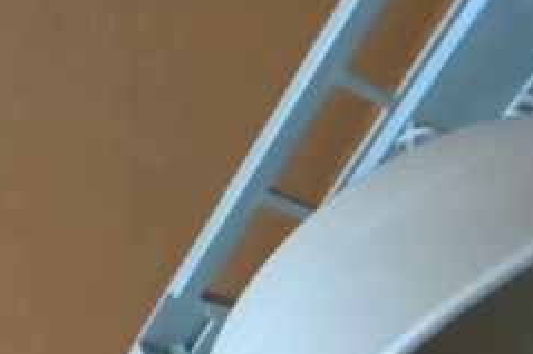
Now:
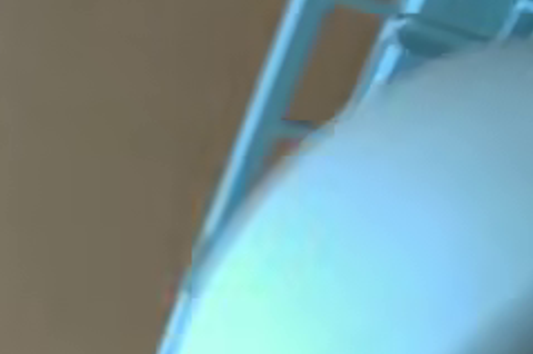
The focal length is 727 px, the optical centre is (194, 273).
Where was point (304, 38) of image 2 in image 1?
[303, 116]
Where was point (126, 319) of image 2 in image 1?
[56, 353]
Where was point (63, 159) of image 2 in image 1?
[17, 185]
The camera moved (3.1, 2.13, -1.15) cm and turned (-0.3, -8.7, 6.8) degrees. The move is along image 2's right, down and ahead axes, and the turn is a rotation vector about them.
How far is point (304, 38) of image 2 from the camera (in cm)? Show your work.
Match in image 1: (303, 116)
Lens distortion: small
With the camera's turn undone = (303, 116) rotated by (0.3, 8.7, -6.8) degrees = (399, 88)
Disparity in x = 399 - 304 = 95 px
Pixels from centre = 399 - 194 = 205 px
Depth = (focal length · move right - pixels from centre · move ahead) / disparity = (727 · 3.1 - 205 · (-1.15)) / 95 = (2253.7 - (-235.75)) / 95 = 2489.45 / 95 = 26.2 cm
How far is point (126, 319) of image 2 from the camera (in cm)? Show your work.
Match in image 1: (56, 353)
Lens distortion: small
With the camera's turn undone = (56, 353) rotated by (0.3, 8.7, -6.8) degrees = (178, 357)
Disparity in x = 178 - 126 = 52 px
Pixels from centre = 178 - 194 = -16 px
Depth = (focal length · move right - pixels from centre · move ahead) / disparity = (727 · 3.1 - (-16) · (-1.15)) / 52 = (2253.7 - 18.4) / 52 = 2235.3 / 52 = 43.0 cm
